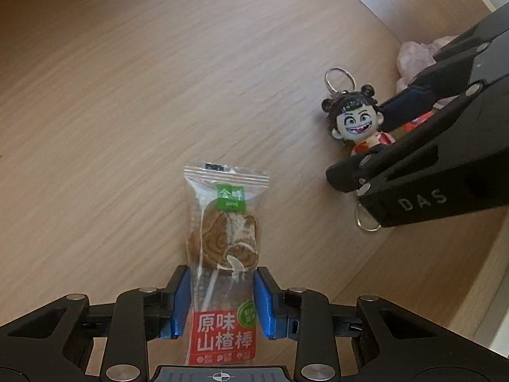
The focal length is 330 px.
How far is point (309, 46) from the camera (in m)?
0.200
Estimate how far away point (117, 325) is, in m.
0.079
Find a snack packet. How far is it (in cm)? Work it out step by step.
Location: (225, 309)
Opposite edges: (189, 264), (257, 264)
Size in the image = 257 - 189 = 68 px
Actual size ~ 3.0 cm
Depth = focal length * actual size / size in the image = 330 * 3.0 / 68 = 14.6 cm
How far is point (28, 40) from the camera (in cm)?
16.5
